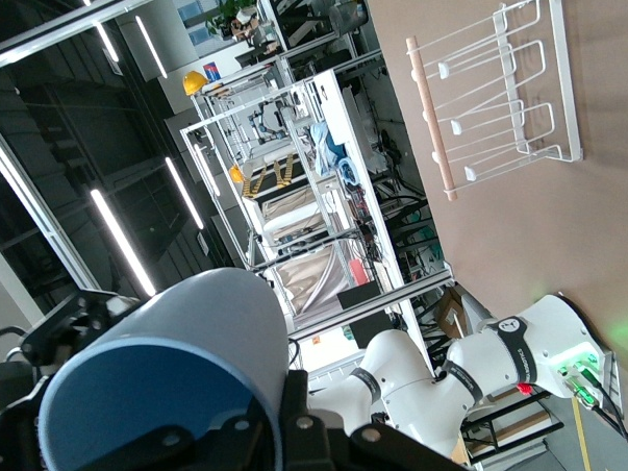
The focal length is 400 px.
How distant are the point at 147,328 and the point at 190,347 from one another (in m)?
0.016

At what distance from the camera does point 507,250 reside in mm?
960

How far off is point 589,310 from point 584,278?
0.224 ft

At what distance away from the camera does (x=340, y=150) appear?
2.635 metres

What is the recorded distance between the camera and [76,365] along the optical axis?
4.85 inches

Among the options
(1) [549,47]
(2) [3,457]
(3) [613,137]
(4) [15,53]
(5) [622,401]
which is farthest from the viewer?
(4) [15,53]

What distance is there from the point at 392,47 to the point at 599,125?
2.515 feet

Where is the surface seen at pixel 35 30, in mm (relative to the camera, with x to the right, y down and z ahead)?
(-747, -550, 1076)

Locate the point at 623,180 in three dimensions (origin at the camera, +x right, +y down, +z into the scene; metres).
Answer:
(0.411, -0.073, 0.537)

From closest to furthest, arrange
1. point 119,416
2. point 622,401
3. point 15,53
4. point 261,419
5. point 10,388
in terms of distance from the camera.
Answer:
point 261,419
point 119,416
point 10,388
point 622,401
point 15,53

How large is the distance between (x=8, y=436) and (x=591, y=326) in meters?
0.862

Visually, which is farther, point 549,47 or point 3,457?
point 549,47

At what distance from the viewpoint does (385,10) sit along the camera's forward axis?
3.646ft

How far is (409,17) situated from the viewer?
976 mm

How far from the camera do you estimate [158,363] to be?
179mm

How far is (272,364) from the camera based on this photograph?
143mm

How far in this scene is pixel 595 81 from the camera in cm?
51.9

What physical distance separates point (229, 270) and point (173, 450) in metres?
0.094

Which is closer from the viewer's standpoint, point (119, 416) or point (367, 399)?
point (119, 416)

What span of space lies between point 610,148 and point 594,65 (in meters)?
0.110

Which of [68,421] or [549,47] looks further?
[549,47]

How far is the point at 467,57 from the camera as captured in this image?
0.792 metres

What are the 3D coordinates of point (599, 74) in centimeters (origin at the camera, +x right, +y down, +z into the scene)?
(35.8, -20.2, 50.9)
